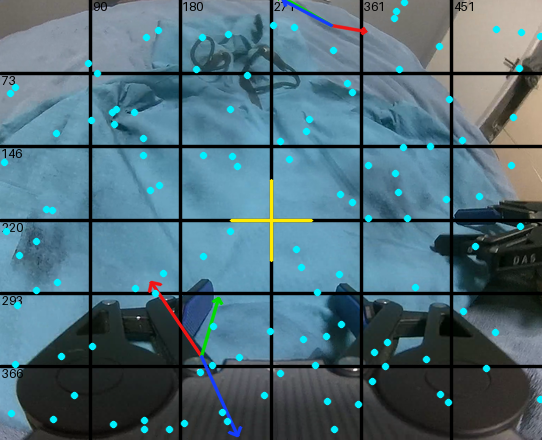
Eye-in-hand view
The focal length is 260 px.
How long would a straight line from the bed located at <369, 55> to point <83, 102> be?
Just about 27.2 in.
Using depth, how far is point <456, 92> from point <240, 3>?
93.5 in or so.
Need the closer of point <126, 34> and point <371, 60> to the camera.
Should be point <126, 34>.
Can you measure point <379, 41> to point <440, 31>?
I get 90.6 in.
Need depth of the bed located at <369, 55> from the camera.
It's about 23.5 in away.
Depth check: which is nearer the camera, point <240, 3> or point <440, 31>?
Point <240, 3> is the nearer one.
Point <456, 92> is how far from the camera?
Somewhere near 75.8 in.
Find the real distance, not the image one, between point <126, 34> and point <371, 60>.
I'd say 24.0 in.
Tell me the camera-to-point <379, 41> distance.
It's 26.2 in away.
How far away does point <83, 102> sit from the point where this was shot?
About 10.0 in from the camera.
